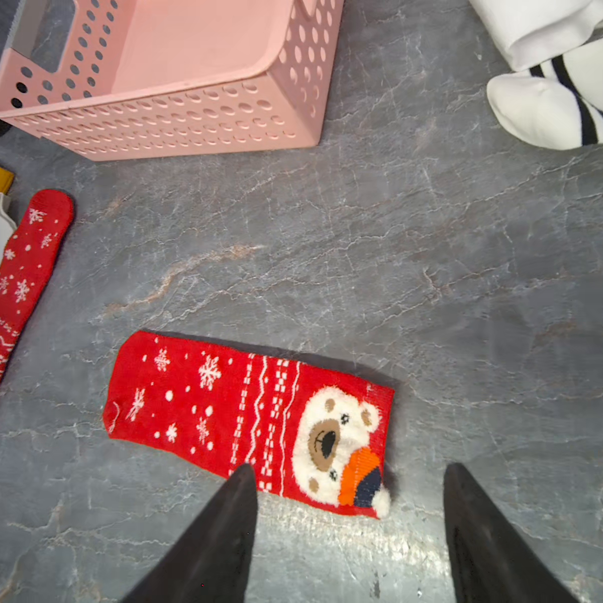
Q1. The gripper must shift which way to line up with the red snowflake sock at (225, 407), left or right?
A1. Left.

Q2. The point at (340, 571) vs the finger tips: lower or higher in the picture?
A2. Lower.

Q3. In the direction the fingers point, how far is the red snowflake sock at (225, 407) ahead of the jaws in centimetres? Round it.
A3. 12 cm.

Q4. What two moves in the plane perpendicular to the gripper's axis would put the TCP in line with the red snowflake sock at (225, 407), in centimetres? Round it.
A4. Left by 9 cm, down by 9 cm.

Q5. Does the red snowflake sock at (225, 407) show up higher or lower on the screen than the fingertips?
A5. Higher.

